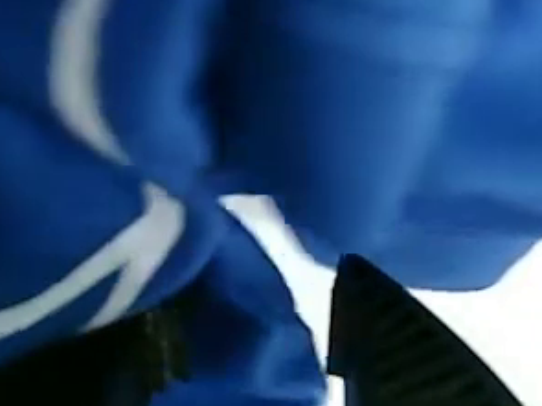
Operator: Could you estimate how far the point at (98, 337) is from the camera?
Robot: approximately 4.4 in
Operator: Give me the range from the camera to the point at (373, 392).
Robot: approximately 4.0 in
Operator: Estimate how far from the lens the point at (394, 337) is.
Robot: approximately 4.5 in
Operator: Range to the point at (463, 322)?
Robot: approximately 6.9 in
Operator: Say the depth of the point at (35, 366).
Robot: approximately 4.1 in
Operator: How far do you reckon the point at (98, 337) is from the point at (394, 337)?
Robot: approximately 1.6 in
